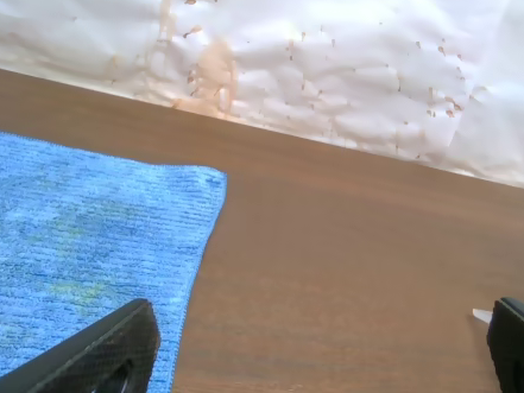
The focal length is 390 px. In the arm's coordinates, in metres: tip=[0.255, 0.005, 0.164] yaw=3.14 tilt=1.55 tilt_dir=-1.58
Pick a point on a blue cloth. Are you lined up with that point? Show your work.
Blue cloth: pixel (77, 227)
Going straight down, the gripper lands: below the image
Offset right in the image ≈ -0.177 m
Offset up in the image ≈ 0.190 m
Image right, in the arm's axes = (cos(yaw), sin(yaw)) = (cos(3.14), sin(3.14)) = (-1.000, 0.002)
Image up, in the arm's axes = (-sin(yaw), cos(yaw)) = (-0.002, -1.000)
Move = offset right × image right + offset up × image up = -0.177 × (-1.000, 0.002) + 0.190 × (-0.002, -1.000) = (0.177, -0.190) m
Target = tip + move = (0.255, 0.005) + (0.177, -0.190) = (0.432, -0.185) m
Distance to move = √(0.177² + (-0.190)²) = 0.260 m
Lined up (within 0.02 m)? 0.260 ≥ 0.02, so no
